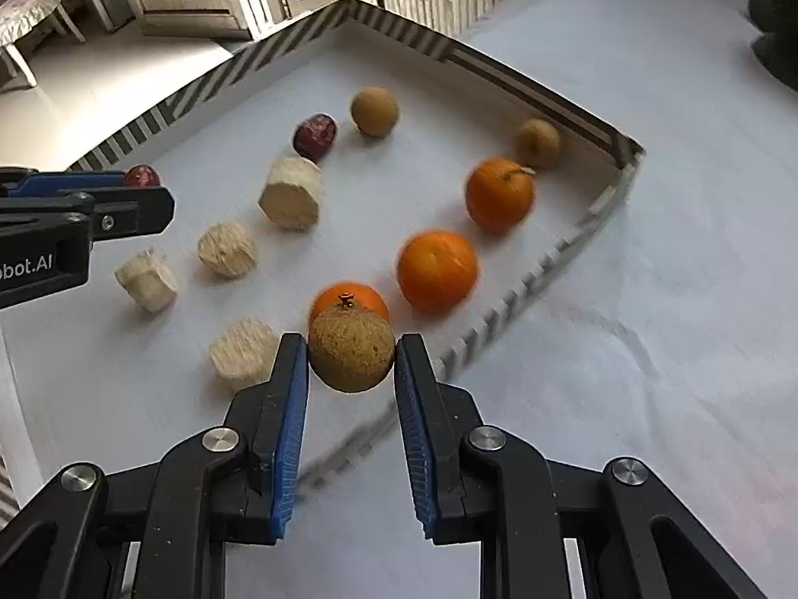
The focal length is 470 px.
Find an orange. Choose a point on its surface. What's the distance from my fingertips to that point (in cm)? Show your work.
Where the fingertips would meet: pixel (346, 360), depth ~ 12.9 cm
Orange: pixel (437, 265), depth ~ 17.8 cm
Forward = object depth - fingertip depth = 17.8 - 12.9 = 4.9 cm
Right of the fingertips ~ 3.6 cm
Down from the fingertips ~ -2.3 cm
Distance = sqrt(forward**2 + right**2 + down**2) = sqrt(4.9**2 + 3.6**2 + (-2.3)**2) = 6.5 cm
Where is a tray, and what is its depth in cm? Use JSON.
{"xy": [111, 382], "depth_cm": 20.3}
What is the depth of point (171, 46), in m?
2.01
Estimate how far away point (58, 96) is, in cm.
203.7
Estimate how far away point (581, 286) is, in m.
0.19
